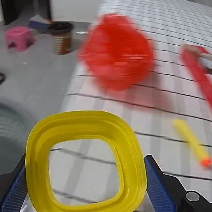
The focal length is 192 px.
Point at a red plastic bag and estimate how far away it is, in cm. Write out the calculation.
Position in the image: (116, 55)
Edge pixels: (90, 29), (143, 81)
Span in the image = sqrt((143 - 90)^2 + (81 - 29)^2) = 74 px
Actual span ≈ 9.3 cm
Distance = focal length * actual span / span in the image = 192 * 9.3 / 74 = 24.1 cm
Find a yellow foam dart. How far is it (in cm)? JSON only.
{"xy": [192, 143], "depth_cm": 19.7}
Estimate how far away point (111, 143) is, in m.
0.134
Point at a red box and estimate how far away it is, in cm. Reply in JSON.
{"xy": [209, 87], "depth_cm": 24.7}
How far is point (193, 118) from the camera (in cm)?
23.7
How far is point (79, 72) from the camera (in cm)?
31.2
